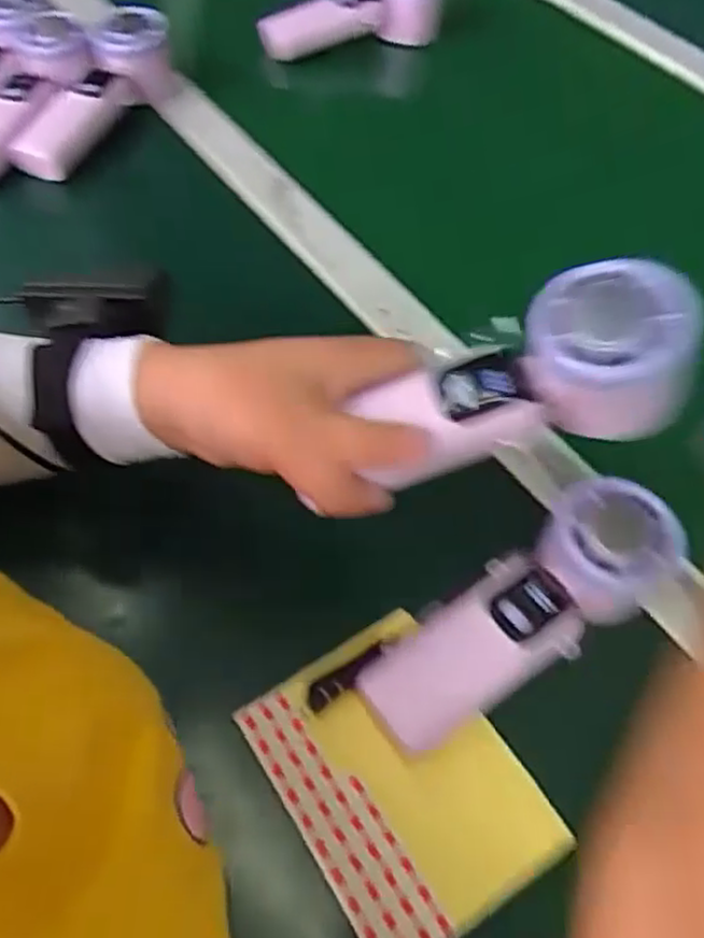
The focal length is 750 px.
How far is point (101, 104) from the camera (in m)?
0.564
